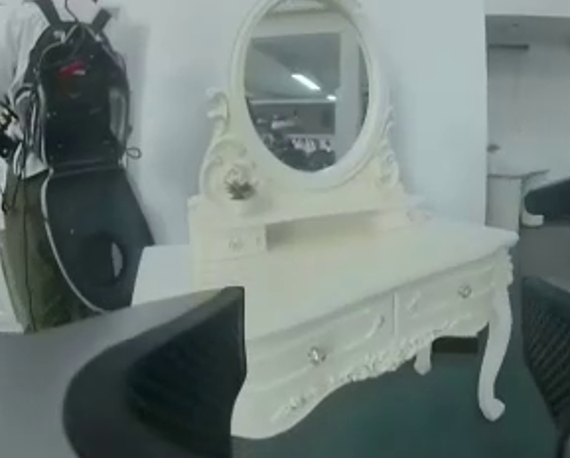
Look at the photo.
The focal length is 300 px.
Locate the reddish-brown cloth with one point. can't see any reddish-brown cloth
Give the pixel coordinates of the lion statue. not in this picture
Which one's nearer, the surface at column 559, row 8 or the dressing table located at column 338, row 295? dressing table located at column 338, row 295
